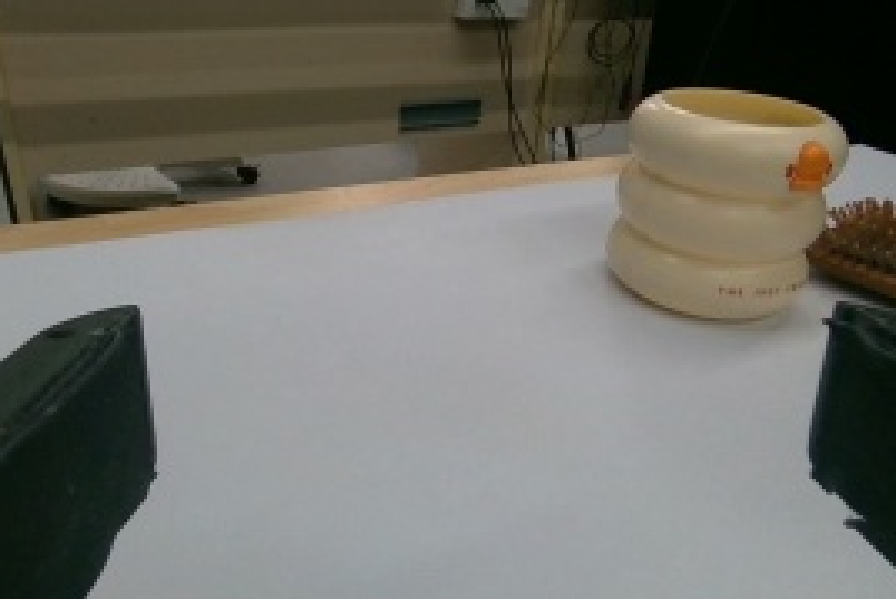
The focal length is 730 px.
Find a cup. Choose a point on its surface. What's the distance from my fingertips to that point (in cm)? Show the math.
Where the fingertips would meet: pixel (464, 339), depth ≈ 11.4 cm
Cup: pixel (720, 199), depth ≈ 33.8 cm
Forward = object depth - fingertip depth = 33.8 - 11.4 = 22.4 cm
Right of the fingertips ≈ 13.9 cm
Down from the fingertips ≈ -5.1 cm
Total distance = √(forward² + right² + down²) = √(22.4² + 13.9² + (-5.1)²) = 26.9 cm
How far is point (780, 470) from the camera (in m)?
0.269
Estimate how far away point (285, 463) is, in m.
0.260
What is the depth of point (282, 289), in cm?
37.6
